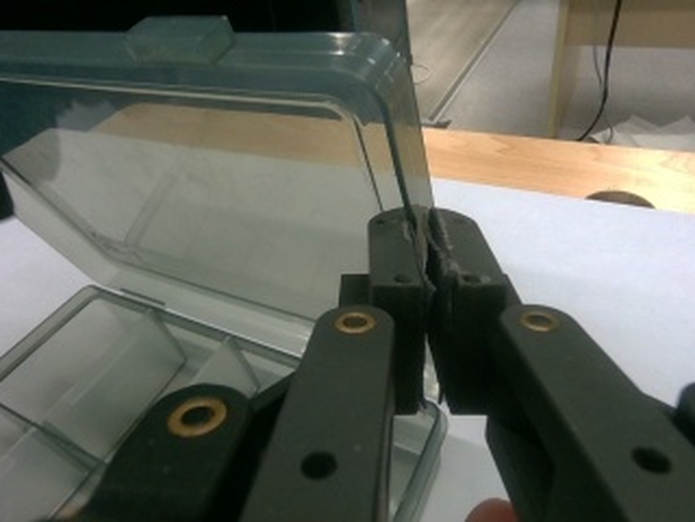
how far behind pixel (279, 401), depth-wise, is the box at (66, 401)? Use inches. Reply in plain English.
The box at (66, 401) sits deeper in the scene than pixel (279, 401), by 5.2 in.

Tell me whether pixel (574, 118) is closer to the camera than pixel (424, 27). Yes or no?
yes

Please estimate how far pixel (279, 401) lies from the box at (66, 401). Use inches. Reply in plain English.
The segment joining pixel (279, 401) and the box at (66, 401) has a length of 6.8 in.

